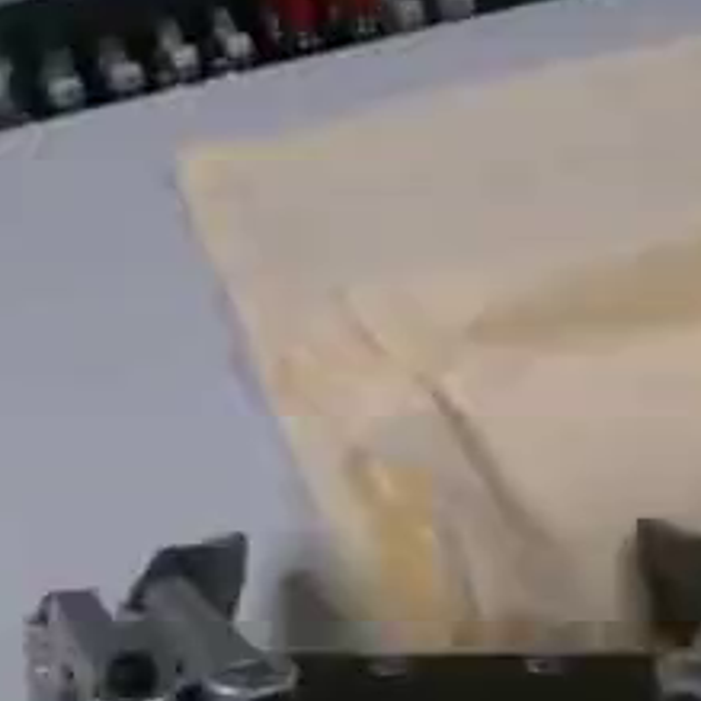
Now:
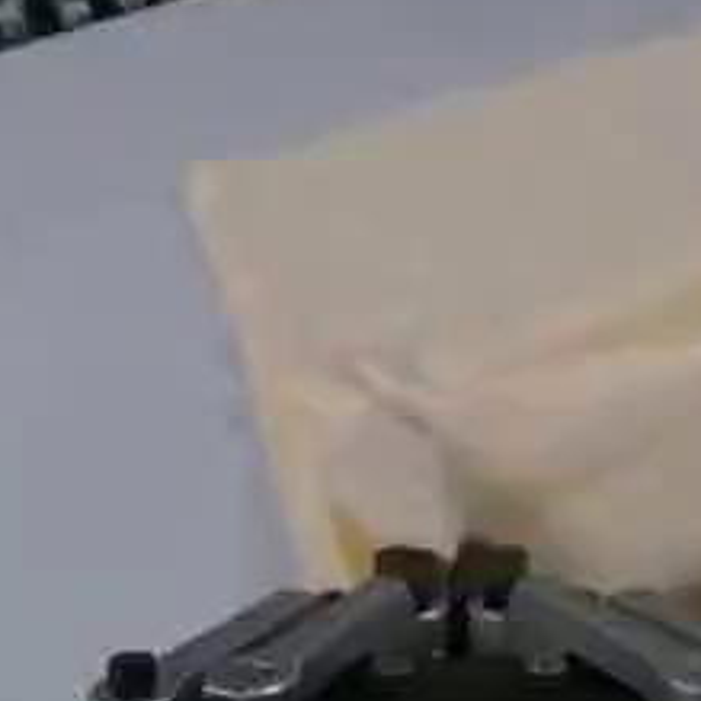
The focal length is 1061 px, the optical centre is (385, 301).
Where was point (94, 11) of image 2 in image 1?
[86, 92]
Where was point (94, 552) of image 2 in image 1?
out of view
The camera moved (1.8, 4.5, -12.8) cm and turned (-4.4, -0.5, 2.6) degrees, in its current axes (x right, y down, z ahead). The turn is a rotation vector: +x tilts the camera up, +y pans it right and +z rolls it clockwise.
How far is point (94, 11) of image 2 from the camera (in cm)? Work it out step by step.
Same point in image 1: (86, 92)
Lens distortion: small
With the camera's turn undone = (86, 92) rotated by (4.4, 0.5, -2.6) degrees = (80, 20)
Parallax in x = 80 - 94 = -14 px
Pixels from centre = 80 - 385 = -305 px
Depth = (focal length · move right - pixels from centre · move ahead) / parallax = (1061 · 1.8 - (-305) · (-12.8)) / (-14) = (1909.8 - 3904) / (-14) = -1994.2 / (-14) = 142.4 cm
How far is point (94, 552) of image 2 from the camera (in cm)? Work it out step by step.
Same point in image 1: out of view, so can't triangulate
Estimated depth ≈ 29.4 cm
